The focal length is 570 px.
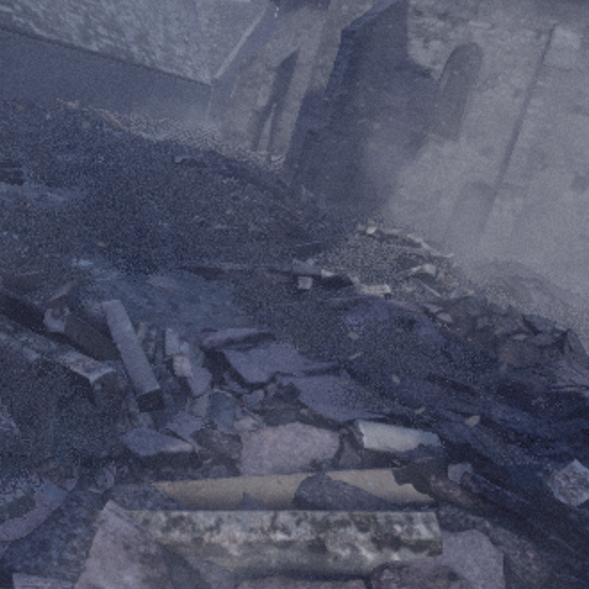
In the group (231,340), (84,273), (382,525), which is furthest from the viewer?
(84,273)

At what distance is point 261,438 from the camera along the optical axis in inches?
149

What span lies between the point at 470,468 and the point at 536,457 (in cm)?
123

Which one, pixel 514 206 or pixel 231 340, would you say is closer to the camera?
pixel 231 340

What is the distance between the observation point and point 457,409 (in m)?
5.18

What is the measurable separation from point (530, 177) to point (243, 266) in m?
10.0

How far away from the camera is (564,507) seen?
142 inches

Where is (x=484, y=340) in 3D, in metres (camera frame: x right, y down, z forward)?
(2.18, 0.49, 7.23)

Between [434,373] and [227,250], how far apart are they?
3.67 metres

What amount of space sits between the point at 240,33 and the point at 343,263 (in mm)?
32197

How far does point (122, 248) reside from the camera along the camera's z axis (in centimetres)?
685

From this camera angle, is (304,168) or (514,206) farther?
(304,168)

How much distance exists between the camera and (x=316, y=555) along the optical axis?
10.1 feet

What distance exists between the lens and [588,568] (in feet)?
11.0

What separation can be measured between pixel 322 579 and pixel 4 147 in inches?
413

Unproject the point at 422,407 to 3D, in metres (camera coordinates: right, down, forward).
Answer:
(1.04, 0.93, 5.18)

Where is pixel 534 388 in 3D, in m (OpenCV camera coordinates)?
(2.35, 0.90, 6.27)

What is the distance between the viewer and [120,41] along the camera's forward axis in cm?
2502

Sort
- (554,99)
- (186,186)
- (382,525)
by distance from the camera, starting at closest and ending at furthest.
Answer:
(382,525)
(186,186)
(554,99)

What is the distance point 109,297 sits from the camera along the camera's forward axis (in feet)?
19.9

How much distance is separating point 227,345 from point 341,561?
104 inches

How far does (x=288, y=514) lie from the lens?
3.14 meters

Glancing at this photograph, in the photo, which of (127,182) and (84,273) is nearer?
(84,273)
